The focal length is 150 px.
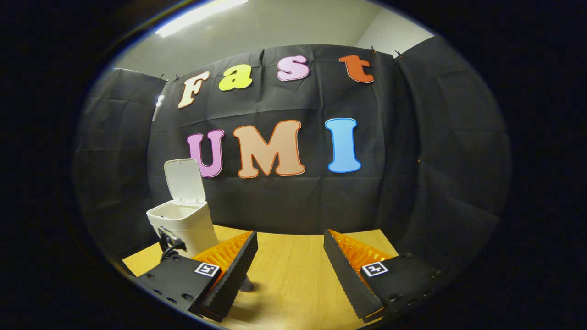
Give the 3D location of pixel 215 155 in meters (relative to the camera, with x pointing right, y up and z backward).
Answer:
(-0.408, 0.150, -0.733)

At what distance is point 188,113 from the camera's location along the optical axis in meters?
0.722

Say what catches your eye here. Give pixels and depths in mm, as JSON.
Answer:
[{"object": "can", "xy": [247, 285], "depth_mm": 324}, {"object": "bin", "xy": [183, 224], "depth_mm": 317}]

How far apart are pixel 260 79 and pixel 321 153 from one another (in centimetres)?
55.7

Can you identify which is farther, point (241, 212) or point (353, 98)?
point (241, 212)

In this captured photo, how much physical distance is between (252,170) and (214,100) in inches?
21.33

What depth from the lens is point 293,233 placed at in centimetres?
74.4

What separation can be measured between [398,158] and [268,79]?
30.83 inches

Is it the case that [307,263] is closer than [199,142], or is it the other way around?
[307,263]

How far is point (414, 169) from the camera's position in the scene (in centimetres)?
56.1

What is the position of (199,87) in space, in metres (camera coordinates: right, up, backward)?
(-0.611, 0.698, -0.675)

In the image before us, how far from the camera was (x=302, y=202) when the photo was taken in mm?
701

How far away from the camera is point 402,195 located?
59.7 cm

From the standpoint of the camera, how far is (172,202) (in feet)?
1.549

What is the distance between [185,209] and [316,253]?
1.858ft

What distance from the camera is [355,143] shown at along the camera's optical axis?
1.986 ft

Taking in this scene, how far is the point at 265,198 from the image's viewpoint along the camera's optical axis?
73.2cm

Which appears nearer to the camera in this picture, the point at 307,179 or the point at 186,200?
the point at 186,200
